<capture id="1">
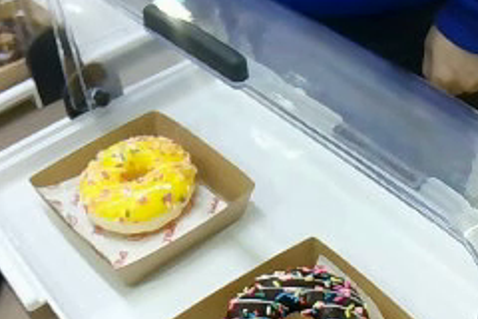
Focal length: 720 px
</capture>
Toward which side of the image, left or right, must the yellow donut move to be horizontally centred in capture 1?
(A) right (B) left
A
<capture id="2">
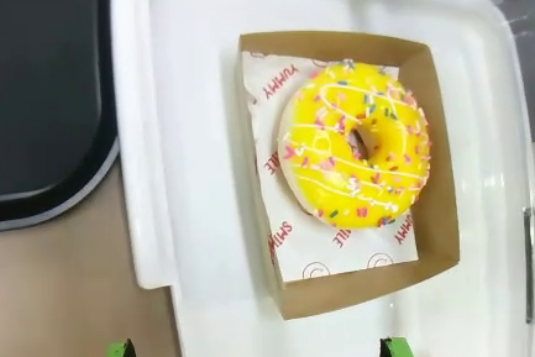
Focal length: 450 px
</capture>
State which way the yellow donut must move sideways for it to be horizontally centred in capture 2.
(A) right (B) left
B
